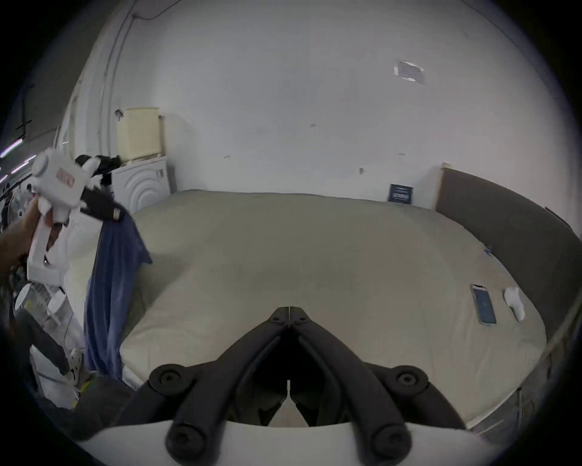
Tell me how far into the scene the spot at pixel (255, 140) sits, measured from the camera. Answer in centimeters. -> approx. 108.3 centimeters
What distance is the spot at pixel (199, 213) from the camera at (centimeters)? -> approx. 80.8 centimeters
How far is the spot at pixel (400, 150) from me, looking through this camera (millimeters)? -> approx. 908 millimeters
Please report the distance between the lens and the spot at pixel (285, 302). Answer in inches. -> approx. 13.3 inches
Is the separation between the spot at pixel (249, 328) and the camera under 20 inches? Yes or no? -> yes
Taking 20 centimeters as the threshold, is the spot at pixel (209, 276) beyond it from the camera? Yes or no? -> yes
